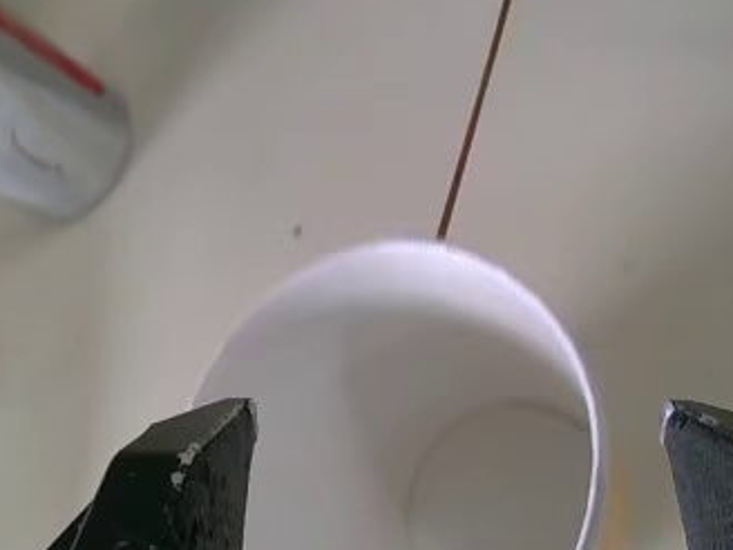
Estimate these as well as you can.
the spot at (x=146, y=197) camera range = 11.1 inches
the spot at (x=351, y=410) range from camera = 7.3 inches
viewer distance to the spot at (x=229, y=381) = 6.4 inches
